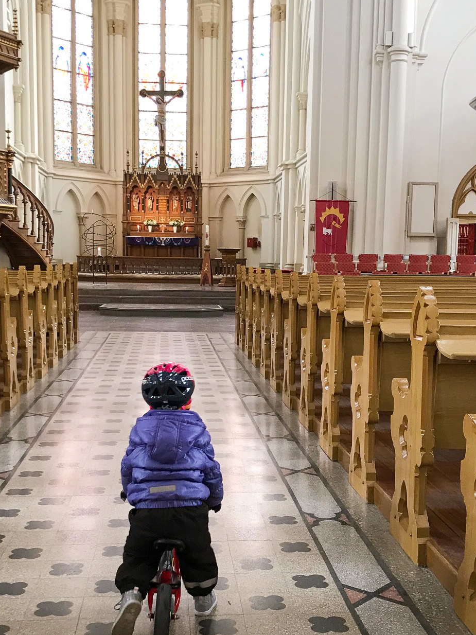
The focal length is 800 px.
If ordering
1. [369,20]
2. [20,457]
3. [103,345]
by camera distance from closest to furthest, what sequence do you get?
[20,457]
[103,345]
[369,20]

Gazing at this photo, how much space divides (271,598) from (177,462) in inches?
29.2

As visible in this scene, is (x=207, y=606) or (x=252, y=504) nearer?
(x=207, y=606)

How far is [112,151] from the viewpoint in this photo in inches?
1009

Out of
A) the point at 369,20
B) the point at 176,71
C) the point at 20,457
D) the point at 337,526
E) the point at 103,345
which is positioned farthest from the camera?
the point at 176,71

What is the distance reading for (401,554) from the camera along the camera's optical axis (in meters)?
3.53

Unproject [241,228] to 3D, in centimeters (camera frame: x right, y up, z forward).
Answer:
(9, 280, 2558)

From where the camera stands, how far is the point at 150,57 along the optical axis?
26.6 m

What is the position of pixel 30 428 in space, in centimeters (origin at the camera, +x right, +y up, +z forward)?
(-157, -84, 596)

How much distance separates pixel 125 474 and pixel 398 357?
206 cm

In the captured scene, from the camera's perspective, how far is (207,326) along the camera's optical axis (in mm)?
14607

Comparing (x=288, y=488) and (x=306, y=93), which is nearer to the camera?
(x=288, y=488)

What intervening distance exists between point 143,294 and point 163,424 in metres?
15.0

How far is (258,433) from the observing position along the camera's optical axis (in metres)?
5.94

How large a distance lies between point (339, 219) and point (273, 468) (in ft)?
41.9

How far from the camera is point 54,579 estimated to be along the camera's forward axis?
3224 mm

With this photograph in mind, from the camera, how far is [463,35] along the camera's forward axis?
59.8 feet

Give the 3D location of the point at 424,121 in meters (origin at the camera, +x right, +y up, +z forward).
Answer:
(4.14, 4.33, 18.15)

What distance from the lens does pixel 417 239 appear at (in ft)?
58.2

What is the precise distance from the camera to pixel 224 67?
86.3ft

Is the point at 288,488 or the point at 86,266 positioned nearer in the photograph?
the point at 288,488

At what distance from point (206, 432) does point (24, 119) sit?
18467mm

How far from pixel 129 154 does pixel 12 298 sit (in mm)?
18962
